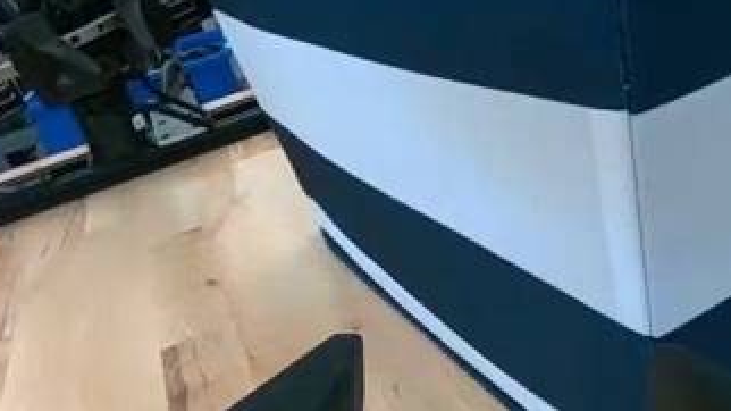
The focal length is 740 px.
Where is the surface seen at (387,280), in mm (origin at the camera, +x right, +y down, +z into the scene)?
(12, 39, 379)

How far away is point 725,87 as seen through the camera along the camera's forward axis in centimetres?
15.0

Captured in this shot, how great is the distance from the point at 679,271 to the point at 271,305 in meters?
0.297

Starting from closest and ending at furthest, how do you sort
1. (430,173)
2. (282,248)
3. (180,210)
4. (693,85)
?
(693,85)
(430,173)
(282,248)
(180,210)

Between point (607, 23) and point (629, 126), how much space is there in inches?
0.86

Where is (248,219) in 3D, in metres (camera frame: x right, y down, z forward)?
(-0.084, 0.011, 0.551)

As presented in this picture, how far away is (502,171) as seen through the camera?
8.02 inches

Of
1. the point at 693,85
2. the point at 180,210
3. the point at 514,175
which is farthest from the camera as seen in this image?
the point at 180,210

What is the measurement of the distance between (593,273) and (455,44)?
7.1 cm

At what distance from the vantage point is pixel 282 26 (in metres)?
0.319

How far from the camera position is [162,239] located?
560 mm

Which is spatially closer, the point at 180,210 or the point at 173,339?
the point at 173,339

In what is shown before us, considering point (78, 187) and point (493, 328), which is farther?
point (78, 187)

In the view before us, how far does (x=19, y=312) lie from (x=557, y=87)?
45.7 cm

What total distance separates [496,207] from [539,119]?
49 mm

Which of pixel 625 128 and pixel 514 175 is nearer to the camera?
pixel 625 128

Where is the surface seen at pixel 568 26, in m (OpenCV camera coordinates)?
(0.042, -0.037, 0.150)

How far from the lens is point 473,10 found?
18.0 centimetres

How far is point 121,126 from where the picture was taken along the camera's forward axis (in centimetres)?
70.2

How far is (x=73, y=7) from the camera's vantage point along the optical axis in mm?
543

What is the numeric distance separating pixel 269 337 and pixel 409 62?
22.1 centimetres

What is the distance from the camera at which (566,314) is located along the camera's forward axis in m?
0.214

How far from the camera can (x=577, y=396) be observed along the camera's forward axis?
0.770 ft
